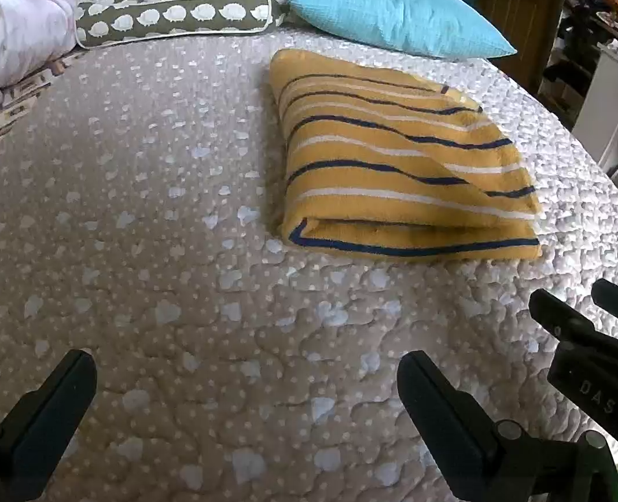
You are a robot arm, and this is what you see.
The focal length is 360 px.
**Tell me how far into the scene the spot at pixel (28, 77) sits, measured from the camera. Measure in inches.**
18.8 inches.

**depth of the spot at pixel (127, 497)
Measure in inches.**
4.9 inches.

**The spot at pixel (180, 320) vs the spot at pixel (183, 24): is the first one farther from the camera?**
No.

